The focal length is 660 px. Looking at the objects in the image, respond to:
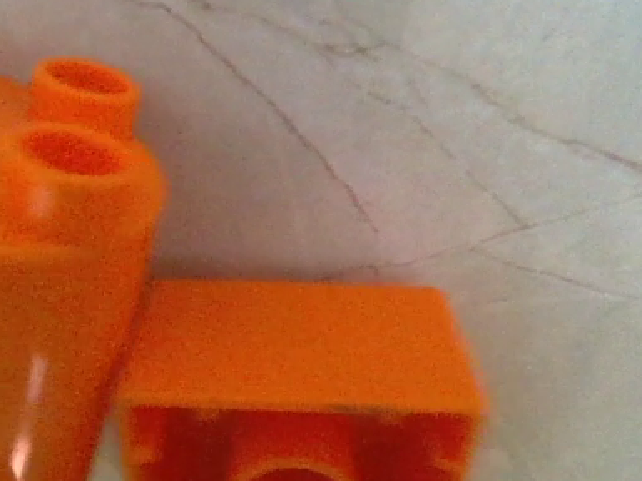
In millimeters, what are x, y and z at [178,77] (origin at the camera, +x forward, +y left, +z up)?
(64, 14, 16)

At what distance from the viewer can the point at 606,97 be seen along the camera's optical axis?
2.65 inches

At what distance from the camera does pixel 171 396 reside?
5.5 cm

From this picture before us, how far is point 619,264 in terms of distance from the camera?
7.7cm

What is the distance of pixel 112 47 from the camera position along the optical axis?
0.062 m

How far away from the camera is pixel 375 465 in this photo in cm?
7.2

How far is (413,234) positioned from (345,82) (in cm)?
1.9

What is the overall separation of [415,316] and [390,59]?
0.084 feet

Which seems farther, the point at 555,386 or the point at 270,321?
the point at 555,386

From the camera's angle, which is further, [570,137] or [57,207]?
[570,137]

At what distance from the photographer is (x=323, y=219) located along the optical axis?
0.237 feet

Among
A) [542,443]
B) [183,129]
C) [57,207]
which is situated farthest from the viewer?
[542,443]

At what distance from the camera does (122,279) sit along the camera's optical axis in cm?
5.3

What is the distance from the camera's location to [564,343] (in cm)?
8.2

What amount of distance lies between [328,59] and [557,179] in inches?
1.08

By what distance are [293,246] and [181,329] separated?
0.017 m

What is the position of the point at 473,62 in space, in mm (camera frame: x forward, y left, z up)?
(65, -15, 17)

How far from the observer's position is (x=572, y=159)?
0.070m

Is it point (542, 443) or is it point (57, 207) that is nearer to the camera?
point (57, 207)

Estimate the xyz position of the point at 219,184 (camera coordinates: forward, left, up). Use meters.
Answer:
(0.069, 0.011, 0.006)

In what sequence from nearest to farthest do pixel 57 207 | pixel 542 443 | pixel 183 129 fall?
1. pixel 57 207
2. pixel 183 129
3. pixel 542 443

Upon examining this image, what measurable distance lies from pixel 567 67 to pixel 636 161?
13 millimetres
